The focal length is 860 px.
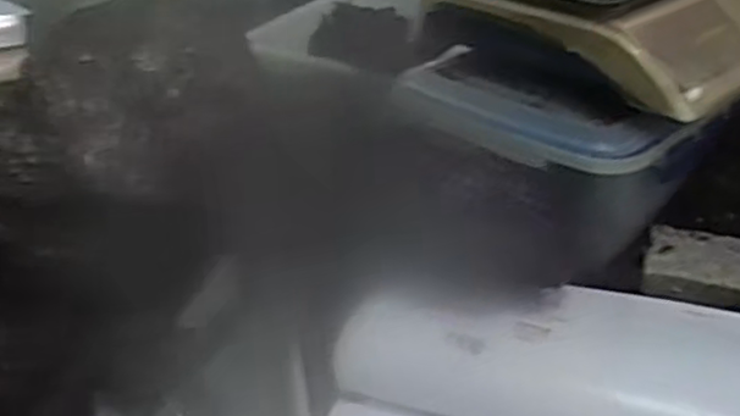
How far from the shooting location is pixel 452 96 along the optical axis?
2.847ft

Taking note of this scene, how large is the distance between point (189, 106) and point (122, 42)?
80 millimetres

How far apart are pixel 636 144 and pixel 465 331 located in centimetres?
28.8

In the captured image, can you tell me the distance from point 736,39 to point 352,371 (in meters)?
0.538

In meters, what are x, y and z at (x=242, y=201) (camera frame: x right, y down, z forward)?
(-0.111, -0.005, 0.760)

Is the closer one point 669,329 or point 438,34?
point 669,329

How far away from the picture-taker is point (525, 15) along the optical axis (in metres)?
0.885

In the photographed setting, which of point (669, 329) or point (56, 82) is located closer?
point (669, 329)

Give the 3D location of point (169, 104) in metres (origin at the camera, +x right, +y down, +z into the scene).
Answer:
(-0.182, -0.094, 0.799)

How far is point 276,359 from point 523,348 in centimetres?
20.2

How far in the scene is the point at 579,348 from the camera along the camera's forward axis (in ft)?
2.215

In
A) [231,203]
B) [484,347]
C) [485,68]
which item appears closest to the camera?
[484,347]

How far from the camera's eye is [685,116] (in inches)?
30.86

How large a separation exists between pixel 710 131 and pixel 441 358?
0.438 m

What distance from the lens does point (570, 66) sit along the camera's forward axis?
86.1 cm

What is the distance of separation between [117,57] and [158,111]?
0.188 feet

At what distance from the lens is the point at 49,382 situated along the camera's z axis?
2.273 feet

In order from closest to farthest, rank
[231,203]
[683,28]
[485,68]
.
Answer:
[231,203], [683,28], [485,68]

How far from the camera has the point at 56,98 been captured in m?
0.766

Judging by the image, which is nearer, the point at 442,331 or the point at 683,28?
the point at 442,331

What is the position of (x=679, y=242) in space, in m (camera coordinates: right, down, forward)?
(0.326, 0.036, 0.883)

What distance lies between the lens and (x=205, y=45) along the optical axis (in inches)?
32.41

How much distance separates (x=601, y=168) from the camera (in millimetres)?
802
